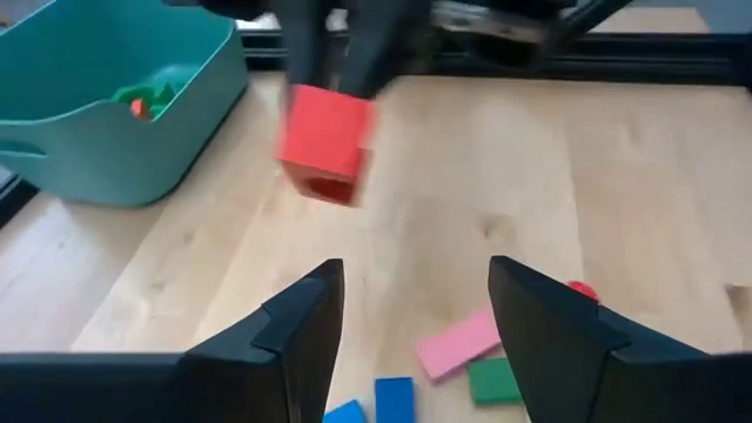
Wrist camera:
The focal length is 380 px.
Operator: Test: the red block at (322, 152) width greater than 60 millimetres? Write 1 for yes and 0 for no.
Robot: 0
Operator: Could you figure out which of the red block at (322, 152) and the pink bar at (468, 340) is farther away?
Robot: the pink bar
